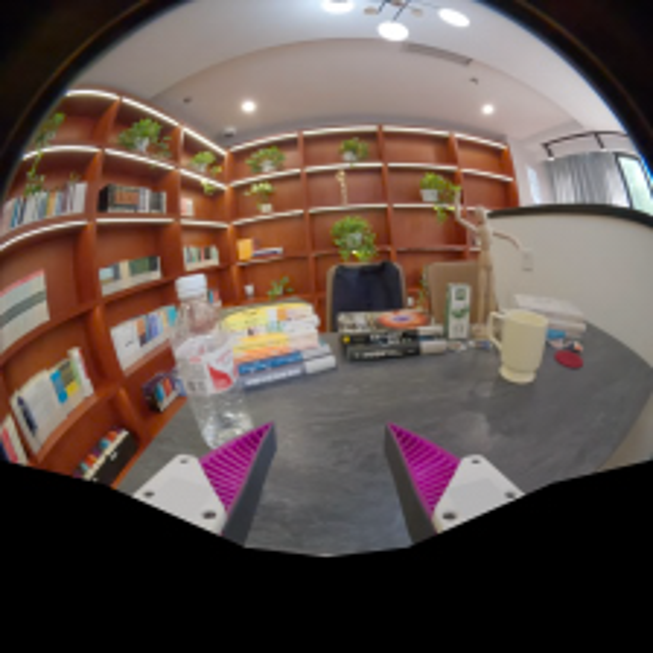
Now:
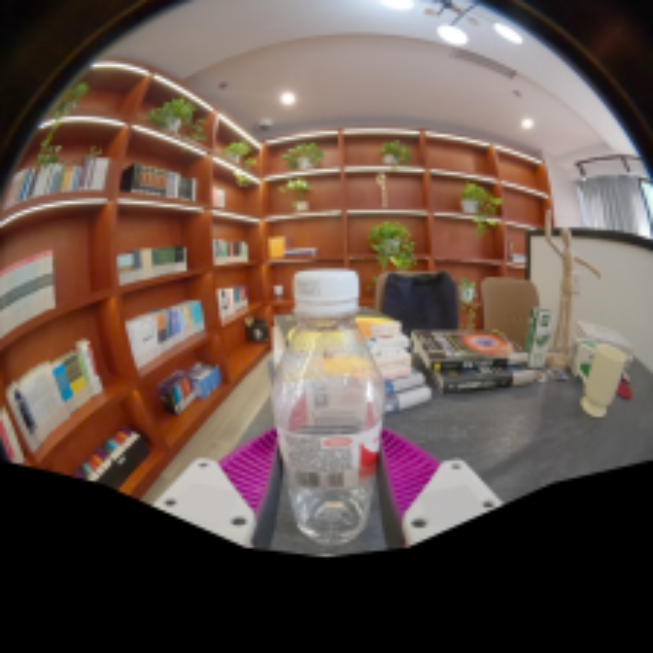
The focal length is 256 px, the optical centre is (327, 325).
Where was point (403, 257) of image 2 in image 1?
[365, 250]
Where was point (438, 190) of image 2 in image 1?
[398, 182]
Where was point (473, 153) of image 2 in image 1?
[434, 143]
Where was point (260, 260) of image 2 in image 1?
[230, 263]
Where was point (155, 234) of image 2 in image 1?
[132, 247]
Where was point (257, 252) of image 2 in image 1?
[227, 254]
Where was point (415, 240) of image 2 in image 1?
[376, 232]
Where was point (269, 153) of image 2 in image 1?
[234, 159]
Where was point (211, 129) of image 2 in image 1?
[176, 144]
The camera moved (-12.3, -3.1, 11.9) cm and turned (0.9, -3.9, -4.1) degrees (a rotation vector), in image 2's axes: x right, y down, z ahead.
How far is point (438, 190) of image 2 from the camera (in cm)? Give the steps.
Match in image 1: (398, 182)
Lens distortion: too large to triangulate
Estimated depth ≈ 205.5 cm
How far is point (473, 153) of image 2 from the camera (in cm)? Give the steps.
Match in image 1: (434, 143)
Lens distortion: too large to triangulate
Estimated depth ≈ 186.5 cm
